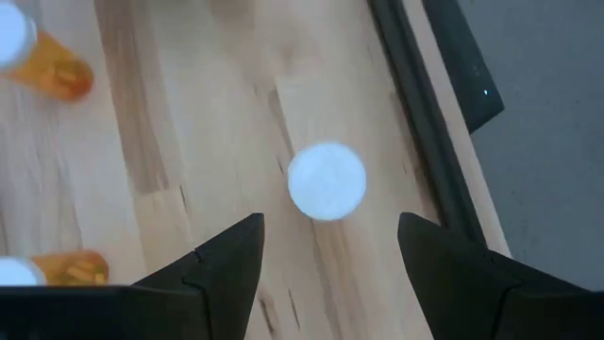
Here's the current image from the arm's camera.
Prompt: When the white cap seen at <326, 171> is spotted before the bottle seen at <39, 62> during a straight side-to-side glance across the photo, toward which side, left or right, is the glance moving?
Response: left

Prompt: Suppose the left side of the image were blacked out. Would the bottle seen at <39, 62> be hidden?
Response: yes

